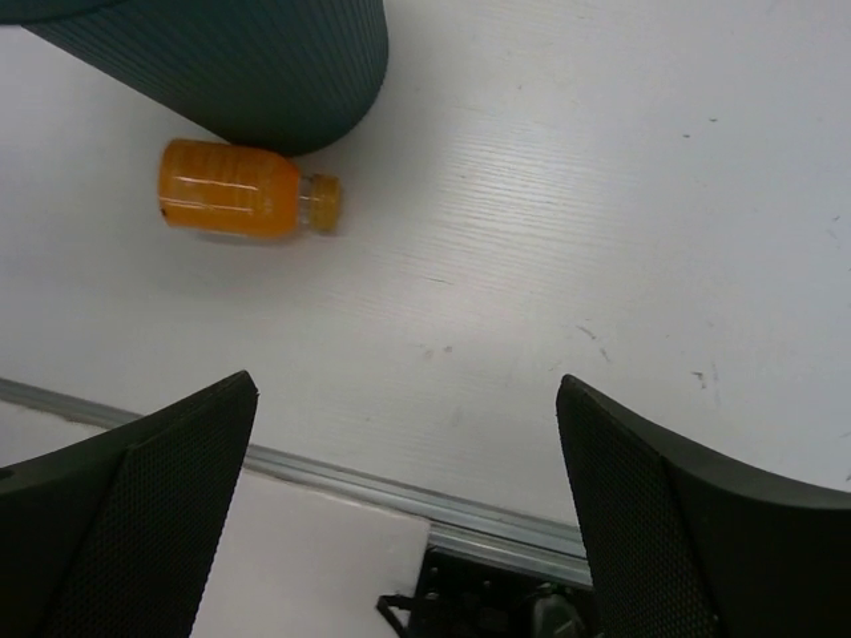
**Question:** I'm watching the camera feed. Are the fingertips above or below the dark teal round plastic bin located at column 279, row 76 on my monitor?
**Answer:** below

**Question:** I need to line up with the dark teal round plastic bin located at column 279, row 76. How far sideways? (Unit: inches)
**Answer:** 2.8 left

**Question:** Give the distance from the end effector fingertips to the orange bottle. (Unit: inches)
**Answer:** 10.1

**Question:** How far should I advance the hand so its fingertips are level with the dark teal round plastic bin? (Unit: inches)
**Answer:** 7.5

